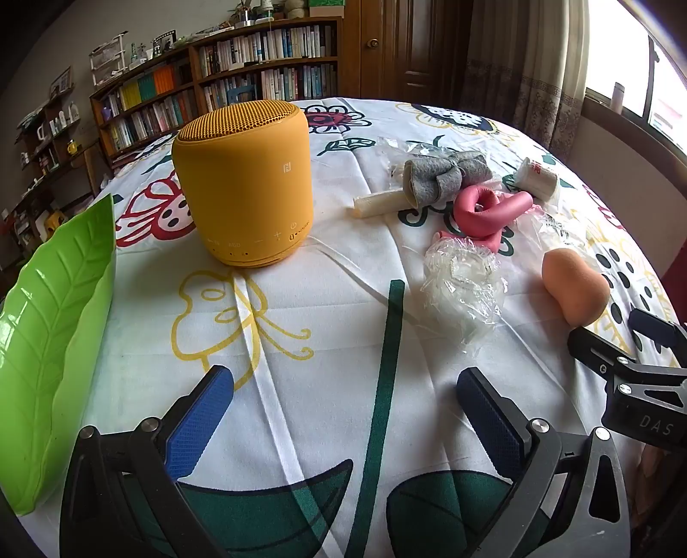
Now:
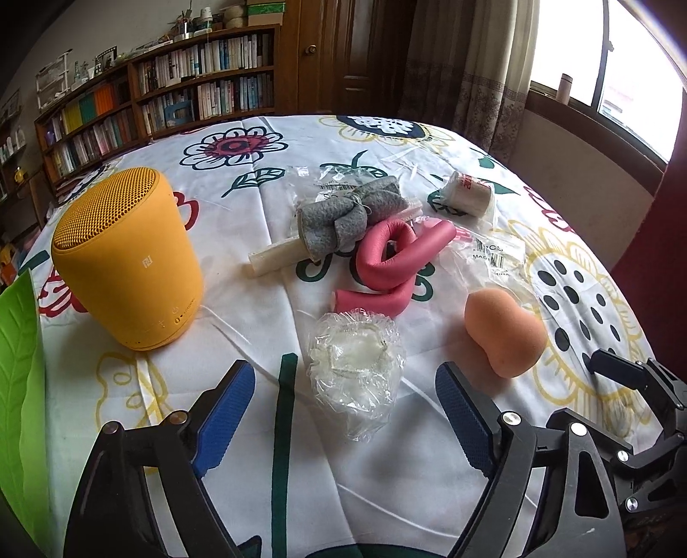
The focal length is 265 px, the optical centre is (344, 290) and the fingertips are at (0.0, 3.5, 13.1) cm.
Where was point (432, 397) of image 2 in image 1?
[519, 333]
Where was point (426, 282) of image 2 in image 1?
[508, 242]
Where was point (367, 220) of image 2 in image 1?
[461, 181]
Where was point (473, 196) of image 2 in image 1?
[542, 180]
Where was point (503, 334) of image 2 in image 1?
[577, 284]
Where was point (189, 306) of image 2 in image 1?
[303, 227]
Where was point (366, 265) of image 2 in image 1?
[466, 212]
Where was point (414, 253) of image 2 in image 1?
[502, 210]
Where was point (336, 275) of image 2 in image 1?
[434, 225]
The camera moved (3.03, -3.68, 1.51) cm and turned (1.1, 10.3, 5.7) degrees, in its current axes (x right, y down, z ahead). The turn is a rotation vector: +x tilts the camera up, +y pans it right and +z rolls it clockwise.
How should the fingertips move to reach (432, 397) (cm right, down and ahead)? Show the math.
In image 1: (519, 333)
Lens distortion: too large to triangulate
Estimated depth ≈ 12.2 cm
Right of the camera ≈ 4.5 cm
Down from the camera ≈ 5.4 cm
From the fingertips = (right, down, depth) − fingertips = (4.5, 5.4, 12.2) − (0.0, 3.5, 13.1) = (4.5, 1.9, -0.9) cm
Would the fingertips close on that exact spot? maybe
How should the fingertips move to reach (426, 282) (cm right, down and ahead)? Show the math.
In image 1: (508, 242)
Lens distortion: too large to triangulate
Estimated depth ≈ 17.0 cm
Right of the camera = (x − centre x) × depth / focal length = (426 − 344) × 17.0 / 265 = 5.3 cm
Down from the camera = (y − centre y) × depth / focal length = (282 − 290) × 17.0 / 265 = -0.5 cm
From the fingertips = (right, down, depth) − fingertips = (5.3, -0.5, 17.0) − (0.0, 3.5, 13.1) = (5.3, -4.0, 3.9) cm
Would the fingertips close on that exact spot? no
